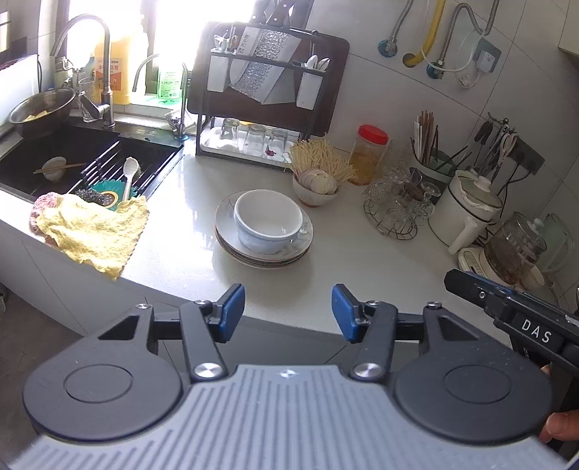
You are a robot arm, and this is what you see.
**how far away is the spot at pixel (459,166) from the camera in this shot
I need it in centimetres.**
The z-distance from the camera to the spot at pixel (459,166) is 76.8 cm.

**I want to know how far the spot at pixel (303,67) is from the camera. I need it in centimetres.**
The camera is separated from the spot at pixel (303,67) by 54.9 cm.

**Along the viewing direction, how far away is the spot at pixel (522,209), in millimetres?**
The spot at pixel (522,209) sits 882 mm from the camera.

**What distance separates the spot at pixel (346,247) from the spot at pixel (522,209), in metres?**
Measured point to point, the spot at pixel (346,247) and the spot at pixel (522,209) are 0.976 m apart.

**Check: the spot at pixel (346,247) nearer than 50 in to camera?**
yep

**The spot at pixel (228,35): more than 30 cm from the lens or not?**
yep

